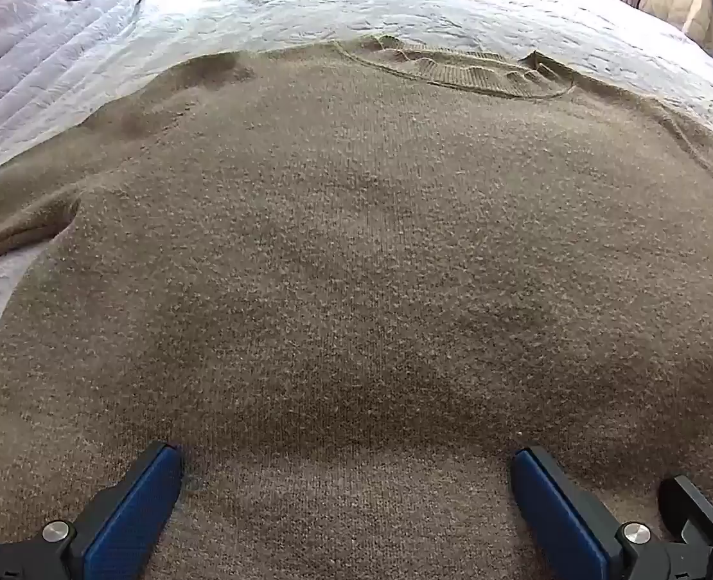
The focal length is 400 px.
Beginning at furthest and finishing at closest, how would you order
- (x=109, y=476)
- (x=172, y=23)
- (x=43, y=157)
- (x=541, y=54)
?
(x=172, y=23), (x=541, y=54), (x=43, y=157), (x=109, y=476)

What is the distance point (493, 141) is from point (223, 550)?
18.5 centimetres

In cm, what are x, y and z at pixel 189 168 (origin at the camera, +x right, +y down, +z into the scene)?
(-6.9, -5.3, 15.2)

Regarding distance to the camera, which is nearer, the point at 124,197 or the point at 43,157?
the point at 124,197

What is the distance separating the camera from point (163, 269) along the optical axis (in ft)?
0.39

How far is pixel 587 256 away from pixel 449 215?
0.05 m

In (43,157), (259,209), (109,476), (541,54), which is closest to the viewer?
(109,476)

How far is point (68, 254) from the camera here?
0.400 ft

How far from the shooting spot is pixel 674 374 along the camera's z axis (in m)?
0.09

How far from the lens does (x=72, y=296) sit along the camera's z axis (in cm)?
11.3

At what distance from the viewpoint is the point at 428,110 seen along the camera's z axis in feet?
0.62

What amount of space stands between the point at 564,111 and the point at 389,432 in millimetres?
217

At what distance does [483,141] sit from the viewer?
6.57 inches

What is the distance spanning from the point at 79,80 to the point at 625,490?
53.8 centimetres

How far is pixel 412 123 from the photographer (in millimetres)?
176

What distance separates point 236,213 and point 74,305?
6.7 cm

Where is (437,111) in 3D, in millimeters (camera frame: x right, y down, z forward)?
(41, -93, 188)

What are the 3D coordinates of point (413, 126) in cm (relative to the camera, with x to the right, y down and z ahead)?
(2.7, -7.7, 17.4)

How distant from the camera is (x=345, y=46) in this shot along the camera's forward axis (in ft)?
0.82

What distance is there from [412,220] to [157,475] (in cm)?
10.8

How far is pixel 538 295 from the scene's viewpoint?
113mm

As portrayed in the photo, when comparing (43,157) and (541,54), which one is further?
(541,54)

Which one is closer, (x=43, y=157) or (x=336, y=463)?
(x=336, y=463)
